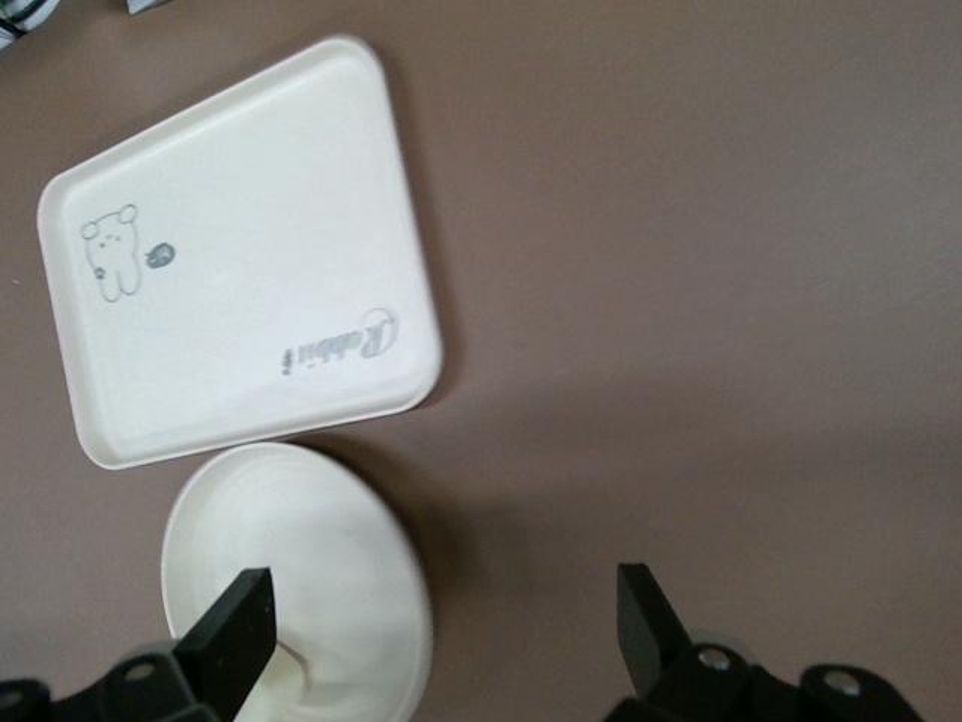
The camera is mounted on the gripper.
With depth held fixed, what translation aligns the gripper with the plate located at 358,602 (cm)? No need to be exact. 6 cm left and 10 cm down
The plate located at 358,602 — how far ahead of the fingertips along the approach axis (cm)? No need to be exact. 17 cm
